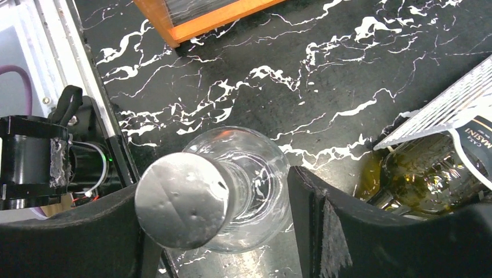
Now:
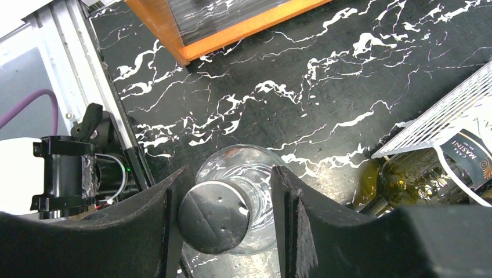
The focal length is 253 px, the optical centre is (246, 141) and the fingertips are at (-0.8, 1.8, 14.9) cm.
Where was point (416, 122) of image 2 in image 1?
[423, 110]
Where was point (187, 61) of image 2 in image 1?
[176, 42]
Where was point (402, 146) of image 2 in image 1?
[411, 133]
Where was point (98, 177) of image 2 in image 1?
[72, 165]
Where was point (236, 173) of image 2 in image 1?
[224, 157]
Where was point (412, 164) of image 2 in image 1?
[421, 153]
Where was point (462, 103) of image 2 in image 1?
[477, 86]
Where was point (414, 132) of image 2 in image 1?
[423, 119]
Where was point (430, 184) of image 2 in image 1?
[441, 175]
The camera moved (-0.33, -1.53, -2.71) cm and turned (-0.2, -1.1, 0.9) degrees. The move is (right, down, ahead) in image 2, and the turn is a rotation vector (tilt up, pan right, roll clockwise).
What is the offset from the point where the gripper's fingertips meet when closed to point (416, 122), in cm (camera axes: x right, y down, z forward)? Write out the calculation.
Same point in image 1: (423, 110)
Lens distortion: small
With the camera's turn undone = (423, 110) rotated by (0.2, 1.1, -0.9) degrees = (430, 106)
Disparity in y = 106 - 122 = -16 px
Pixels from centre = 106 - 141 = -35 px
Depth = (focal length * move down - pixels from centre * move ahead) / disparity = (253 * (-1.53) - (-35) * (-2.71)) / (-16) = (-387.09 - 94.85) / (-16) = -481.94 / (-16) = 30.1 cm
Right of the camera ~ 20.5 cm
Down from the camera ~ -2.3 cm
Offset = (right, down, depth) - fingertips = (20.5, -2.3, 30.1) - (-0.8, 1.8, 14.9) = (21.3, -4.1, 15.2) cm
Between the fingers? no
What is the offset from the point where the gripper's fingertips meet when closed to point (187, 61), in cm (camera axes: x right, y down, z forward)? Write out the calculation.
Same point in image 1: (176, 42)
Lens distortion: small
With the camera's turn undone = (176, 42) rotated by (0.2, 1.1, -0.9) degrees = (180, 43)
Disparity in y = 43 - 61 = -18 px
Pixels from centre = 43 - 141 = -98 px
Depth = (focal length * move down - pixels from centre * move ahead) / disparity = (253 * (-1.53) - (-98) * (-2.71)) / (-18) = (-387.09 - 265.58) / (-18) = -652.67 / (-18) = 36.3 cm
Right of the camera ~ -8.6 cm
Down from the camera ~ -11.7 cm
Offset = (right, down, depth) - fingertips = (-8.6, -11.7, 36.3) - (-0.8, 1.8, 14.9) = (-7.8, -13.5, 21.4) cm
Between the fingers? no
